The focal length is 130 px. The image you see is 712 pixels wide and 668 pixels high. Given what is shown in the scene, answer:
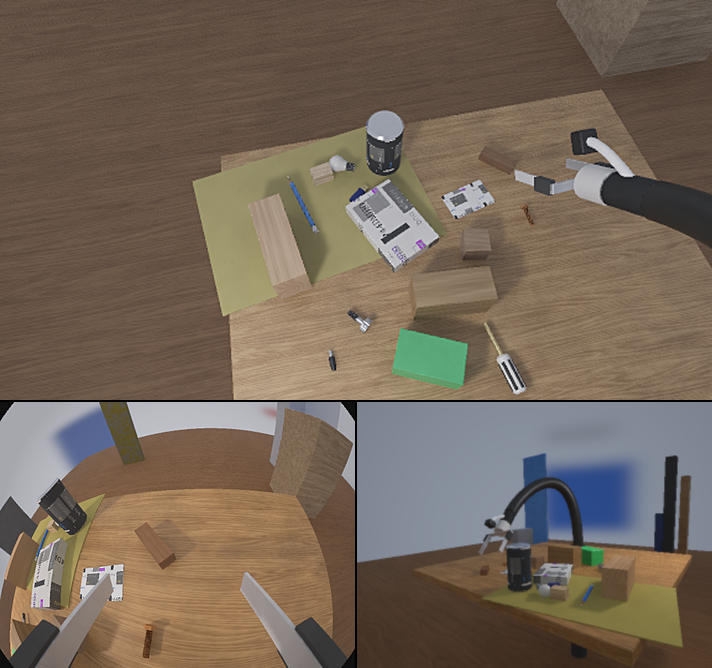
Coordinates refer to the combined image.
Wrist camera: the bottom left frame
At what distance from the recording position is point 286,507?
0.19 m

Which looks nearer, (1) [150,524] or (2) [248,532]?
(2) [248,532]

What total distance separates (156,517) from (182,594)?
0.433 ft

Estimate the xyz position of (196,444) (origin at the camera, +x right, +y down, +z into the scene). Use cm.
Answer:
(35.5, -168.5, 202.2)

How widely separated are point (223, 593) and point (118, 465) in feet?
8.65

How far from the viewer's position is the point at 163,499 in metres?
0.24

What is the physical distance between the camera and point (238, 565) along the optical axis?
0.489 feet

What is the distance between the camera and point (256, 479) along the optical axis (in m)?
1.18

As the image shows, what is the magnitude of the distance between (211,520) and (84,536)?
0.25 m

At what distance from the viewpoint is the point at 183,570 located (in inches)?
6.25

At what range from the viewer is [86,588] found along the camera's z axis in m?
0.16

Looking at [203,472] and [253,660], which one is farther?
[203,472]

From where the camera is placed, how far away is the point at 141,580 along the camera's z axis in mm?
159

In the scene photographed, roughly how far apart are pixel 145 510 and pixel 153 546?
9.5 cm

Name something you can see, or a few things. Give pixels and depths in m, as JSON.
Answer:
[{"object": "card", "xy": [97, 574], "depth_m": 0.172}, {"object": "pencil", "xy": [41, 545], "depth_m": 0.239}, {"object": "can", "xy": [62, 507], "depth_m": 0.179}, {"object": "box", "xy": [48, 577], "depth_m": 0.149}, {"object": "bolt", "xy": [148, 640], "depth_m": 0.107}, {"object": "block", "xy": [155, 545], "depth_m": 0.163}]

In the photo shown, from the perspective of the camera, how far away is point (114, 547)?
19.7cm

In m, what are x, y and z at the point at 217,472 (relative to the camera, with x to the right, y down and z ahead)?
(0.457, -0.719, 1.338)

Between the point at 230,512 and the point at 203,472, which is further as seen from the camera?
the point at 203,472
